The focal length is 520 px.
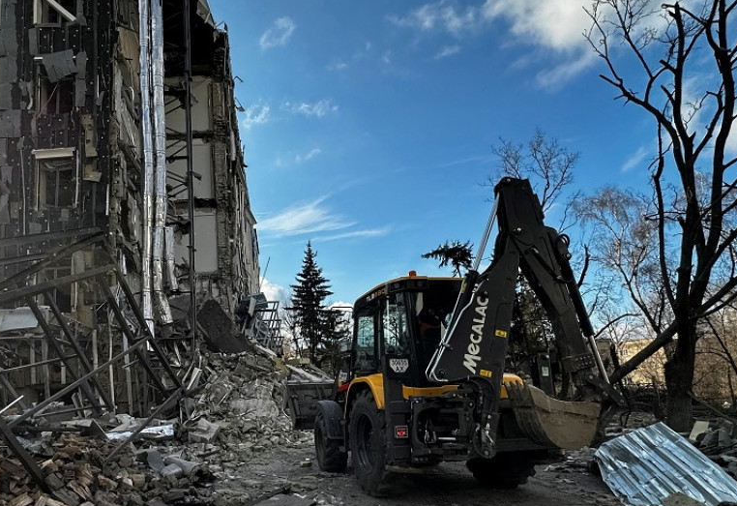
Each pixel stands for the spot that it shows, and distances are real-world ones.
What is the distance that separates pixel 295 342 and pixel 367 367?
107 ft

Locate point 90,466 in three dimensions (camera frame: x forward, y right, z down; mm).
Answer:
(5760, -3434, 2644)

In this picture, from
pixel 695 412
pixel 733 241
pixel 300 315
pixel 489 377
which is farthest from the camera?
pixel 300 315

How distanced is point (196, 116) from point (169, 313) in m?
13.4

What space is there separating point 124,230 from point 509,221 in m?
16.1

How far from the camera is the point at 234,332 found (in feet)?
65.3

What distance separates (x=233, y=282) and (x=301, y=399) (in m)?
15.0

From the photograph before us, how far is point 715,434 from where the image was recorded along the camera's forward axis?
9.95 m

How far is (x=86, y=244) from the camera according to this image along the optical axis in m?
5.30

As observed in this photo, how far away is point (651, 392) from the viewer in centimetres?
1931

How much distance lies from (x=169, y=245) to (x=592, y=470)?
1481 cm

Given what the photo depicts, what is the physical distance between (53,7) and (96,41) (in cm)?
229

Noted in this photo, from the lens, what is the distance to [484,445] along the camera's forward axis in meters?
6.53

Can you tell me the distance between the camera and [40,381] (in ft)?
47.9

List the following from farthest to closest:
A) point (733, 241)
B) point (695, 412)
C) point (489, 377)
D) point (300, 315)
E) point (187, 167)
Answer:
point (300, 315) → point (187, 167) → point (695, 412) → point (733, 241) → point (489, 377)

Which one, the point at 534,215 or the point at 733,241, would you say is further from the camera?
the point at 733,241

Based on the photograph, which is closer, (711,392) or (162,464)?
(162,464)

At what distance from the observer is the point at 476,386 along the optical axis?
6.79 m

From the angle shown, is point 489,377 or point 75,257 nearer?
point 489,377

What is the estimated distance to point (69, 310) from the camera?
53.3 feet

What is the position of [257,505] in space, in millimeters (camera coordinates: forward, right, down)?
(5458, -1240, 2793)

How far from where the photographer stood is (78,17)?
1859 centimetres

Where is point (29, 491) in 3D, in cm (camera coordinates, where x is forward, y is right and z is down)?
(489, -365, 257)
